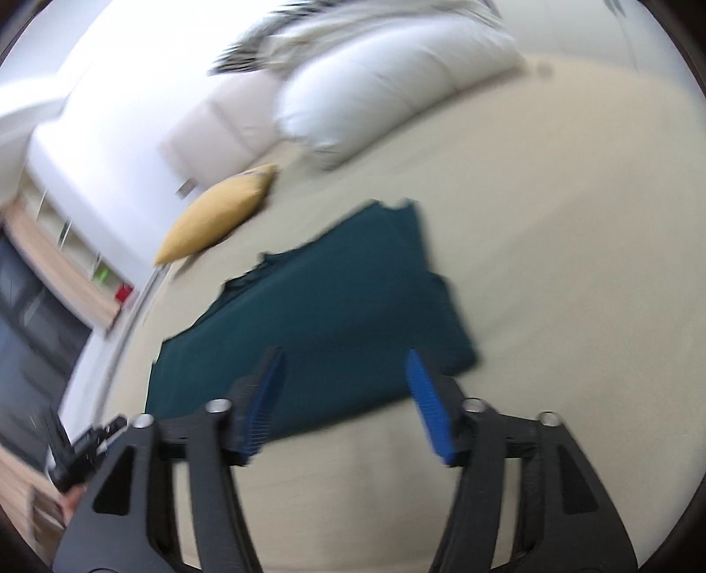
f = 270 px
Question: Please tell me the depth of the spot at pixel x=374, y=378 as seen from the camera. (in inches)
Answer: 7.0 in

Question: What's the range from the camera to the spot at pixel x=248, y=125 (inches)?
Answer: 57.5 in

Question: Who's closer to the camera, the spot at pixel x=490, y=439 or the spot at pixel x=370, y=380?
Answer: The spot at pixel x=490, y=439

